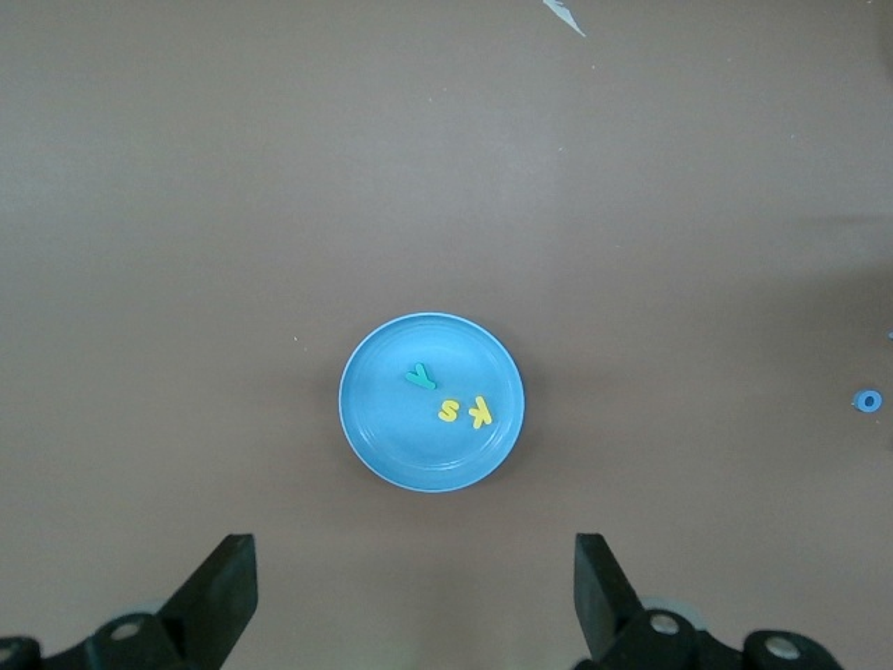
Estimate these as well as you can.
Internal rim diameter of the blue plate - 187 millimeters
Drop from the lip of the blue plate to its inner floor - 18 millimeters
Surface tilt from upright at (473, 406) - 83°
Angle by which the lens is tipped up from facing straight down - 9°
